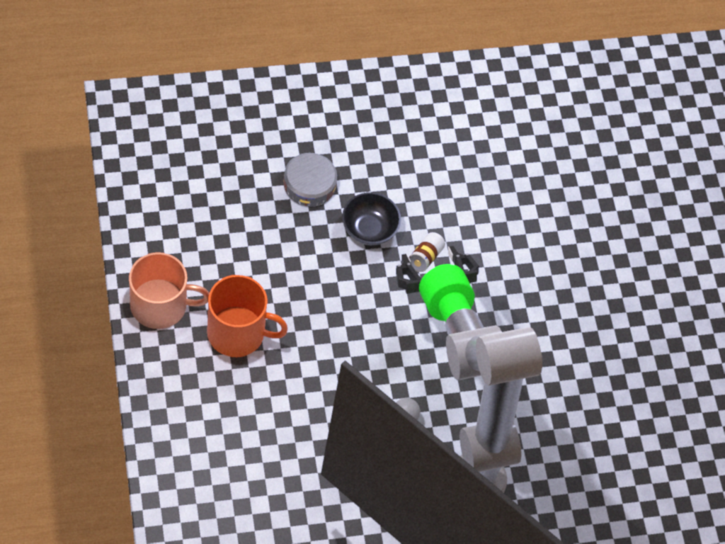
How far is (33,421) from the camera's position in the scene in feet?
11.868

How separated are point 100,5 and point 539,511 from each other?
1783 mm

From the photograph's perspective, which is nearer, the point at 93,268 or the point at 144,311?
the point at 144,311

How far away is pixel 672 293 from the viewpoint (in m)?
3.025

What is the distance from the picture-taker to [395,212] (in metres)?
3.023

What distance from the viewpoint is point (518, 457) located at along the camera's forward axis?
268.7 centimetres

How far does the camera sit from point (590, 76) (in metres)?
3.214

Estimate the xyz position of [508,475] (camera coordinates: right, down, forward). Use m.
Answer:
(0.220, 0.306, 2.848)

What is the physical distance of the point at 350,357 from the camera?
9.577 feet

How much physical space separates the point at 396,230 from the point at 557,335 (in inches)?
11.94

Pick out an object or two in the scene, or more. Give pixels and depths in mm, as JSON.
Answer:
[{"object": "battery", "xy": [427, 251], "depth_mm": 2847}, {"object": "mug", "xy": [239, 316], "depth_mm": 2931}]

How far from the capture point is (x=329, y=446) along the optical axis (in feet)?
8.555

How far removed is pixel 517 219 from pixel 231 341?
1.741 feet

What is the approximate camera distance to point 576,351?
295.9 cm

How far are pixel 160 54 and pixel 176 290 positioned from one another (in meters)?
1.221

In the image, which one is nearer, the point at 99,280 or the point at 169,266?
the point at 169,266

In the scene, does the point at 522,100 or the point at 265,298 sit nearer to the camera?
the point at 265,298

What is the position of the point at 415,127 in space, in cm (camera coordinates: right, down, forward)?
(8.7, -23.9, 313.2)
